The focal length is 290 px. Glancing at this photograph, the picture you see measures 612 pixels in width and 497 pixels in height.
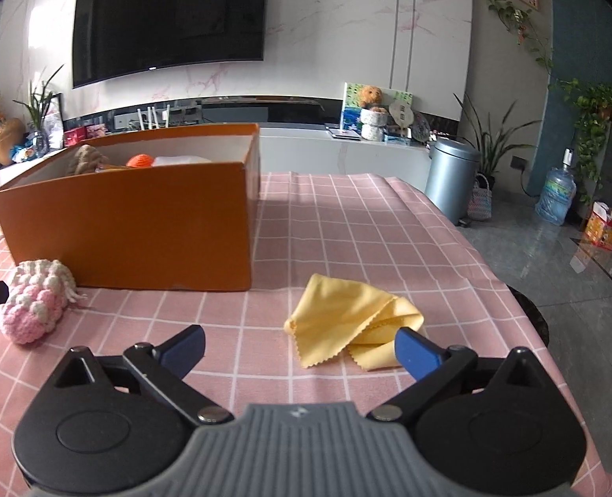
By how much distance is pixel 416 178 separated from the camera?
147.0cm

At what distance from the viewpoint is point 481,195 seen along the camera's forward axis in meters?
1.394

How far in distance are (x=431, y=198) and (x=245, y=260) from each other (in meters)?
1.340

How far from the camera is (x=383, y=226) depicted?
0.390 meters

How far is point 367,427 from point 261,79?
1.673 m

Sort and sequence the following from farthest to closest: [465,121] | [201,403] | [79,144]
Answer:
[465,121] → [79,144] → [201,403]

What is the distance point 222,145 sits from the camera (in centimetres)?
38.5

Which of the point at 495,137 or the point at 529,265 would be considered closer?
the point at 529,265

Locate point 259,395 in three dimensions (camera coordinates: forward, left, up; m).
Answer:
(0.174, 0.030, -0.096)

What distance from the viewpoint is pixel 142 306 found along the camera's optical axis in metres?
0.231

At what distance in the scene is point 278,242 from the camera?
33.6 cm

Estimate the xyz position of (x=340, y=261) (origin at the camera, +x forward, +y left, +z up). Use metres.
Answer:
(0.313, -0.036, -0.013)

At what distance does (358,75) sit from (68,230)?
1.603 m

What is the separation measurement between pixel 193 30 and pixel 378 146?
1150 millimetres

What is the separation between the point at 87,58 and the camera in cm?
109.1

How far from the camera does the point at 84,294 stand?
0.760 ft

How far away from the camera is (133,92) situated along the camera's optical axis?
1.355 metres

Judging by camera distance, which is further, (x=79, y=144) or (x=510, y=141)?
(x=510, y=141)

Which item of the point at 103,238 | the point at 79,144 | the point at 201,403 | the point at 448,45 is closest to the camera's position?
the point at 201,403

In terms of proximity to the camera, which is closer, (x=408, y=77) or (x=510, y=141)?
(x=408, y=77)

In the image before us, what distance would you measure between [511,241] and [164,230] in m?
1.629

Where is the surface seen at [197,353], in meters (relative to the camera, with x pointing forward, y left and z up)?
(0.116, 0.047, -0.045)

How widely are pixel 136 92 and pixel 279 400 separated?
73.01 inches
